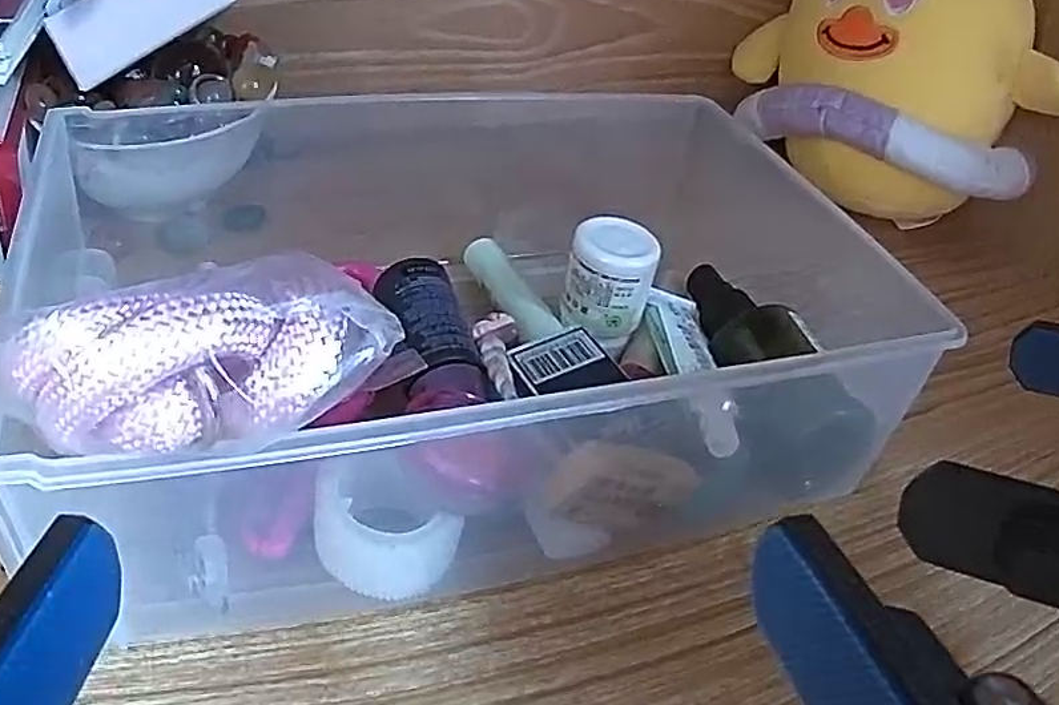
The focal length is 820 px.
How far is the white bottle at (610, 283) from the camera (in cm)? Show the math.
Real size ≈ 2.8 cm
Edge pixels: (565, 270), (648, 294)
Apparent size = √((648 − 565)² + (294 − 270)²) = 86 px
Depth = focal length × real size / apparent size = 820 × 2.8 / 86 = 26.7 cm
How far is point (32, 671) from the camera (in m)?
0.080
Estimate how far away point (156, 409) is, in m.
0.134
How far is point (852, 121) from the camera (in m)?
0.342
